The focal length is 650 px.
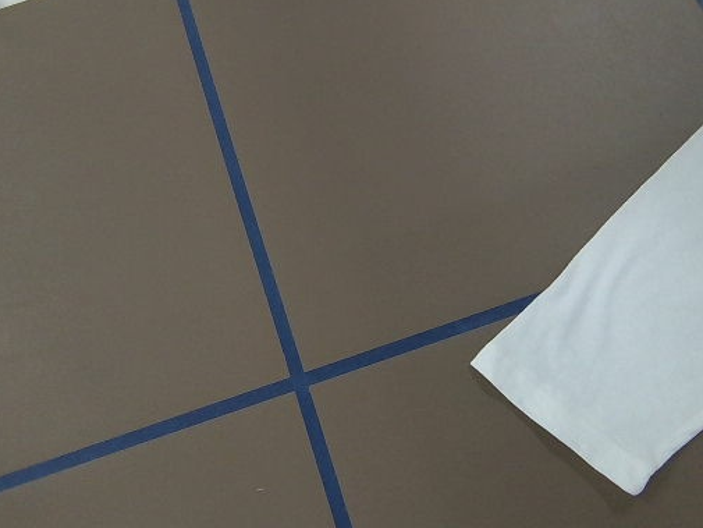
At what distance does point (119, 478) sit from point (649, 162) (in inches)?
17.32

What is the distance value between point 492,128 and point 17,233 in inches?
14.71

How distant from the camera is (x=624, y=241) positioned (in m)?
0.46

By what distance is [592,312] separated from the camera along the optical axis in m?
0.45

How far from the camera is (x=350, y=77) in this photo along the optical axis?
525 mm

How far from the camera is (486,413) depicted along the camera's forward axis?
0.43m

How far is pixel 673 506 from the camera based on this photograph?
40.3cm

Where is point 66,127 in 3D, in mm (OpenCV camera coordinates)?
(-231, -110, 527)

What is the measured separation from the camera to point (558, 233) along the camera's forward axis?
0.47m

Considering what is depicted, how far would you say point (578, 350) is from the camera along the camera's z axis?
439 millimetres

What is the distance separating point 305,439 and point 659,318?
0.26 meters

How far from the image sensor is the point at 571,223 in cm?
47.1

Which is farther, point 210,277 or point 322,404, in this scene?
point 210,277

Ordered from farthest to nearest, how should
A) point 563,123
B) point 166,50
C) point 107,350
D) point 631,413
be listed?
point 166,50, point 563,123, point 107,350, point 631,413

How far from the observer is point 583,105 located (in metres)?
0.50

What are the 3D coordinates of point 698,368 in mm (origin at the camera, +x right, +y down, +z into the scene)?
(231, 70, 430)

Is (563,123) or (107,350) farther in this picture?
(563,123)

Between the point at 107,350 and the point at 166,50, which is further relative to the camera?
the point at 166,50

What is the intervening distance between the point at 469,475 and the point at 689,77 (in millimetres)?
348

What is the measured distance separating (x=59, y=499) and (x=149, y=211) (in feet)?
0.70

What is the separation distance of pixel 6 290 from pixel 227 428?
0.662ft

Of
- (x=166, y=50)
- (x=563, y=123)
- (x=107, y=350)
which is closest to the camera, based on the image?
(x=107, y=350)

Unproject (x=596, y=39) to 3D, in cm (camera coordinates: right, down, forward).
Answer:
(19.5, -17.8, 52.2)
